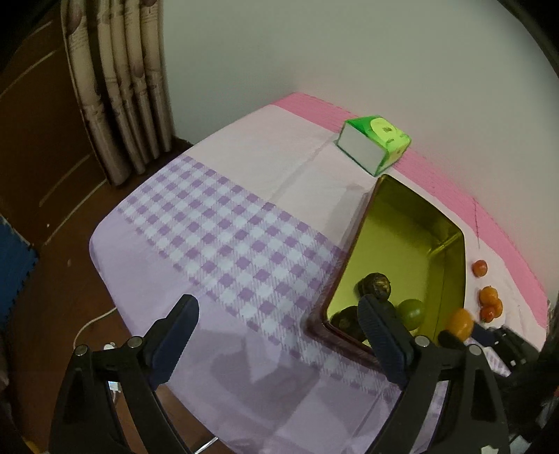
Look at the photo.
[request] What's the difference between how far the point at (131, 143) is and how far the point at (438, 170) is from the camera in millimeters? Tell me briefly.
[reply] Depth-wise, the point at (131, 143) exceeds the point at (438, 170) by 333 mm.
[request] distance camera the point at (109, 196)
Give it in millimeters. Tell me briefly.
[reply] The camera sees the point at (109, 196) at a depth of 847 mm.
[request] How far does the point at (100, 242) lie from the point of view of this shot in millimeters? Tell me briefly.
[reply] The point at (100, 242) has a depth from the camera of 211 mm.
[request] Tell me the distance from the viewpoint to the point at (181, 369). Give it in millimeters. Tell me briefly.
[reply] In camera coordinates, the point at (181, 369) has a depth of 164 mm.
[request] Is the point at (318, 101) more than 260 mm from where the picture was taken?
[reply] yes
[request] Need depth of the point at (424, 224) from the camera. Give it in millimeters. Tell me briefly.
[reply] The range from the camera to the point at (424, 224) is 294 mm.
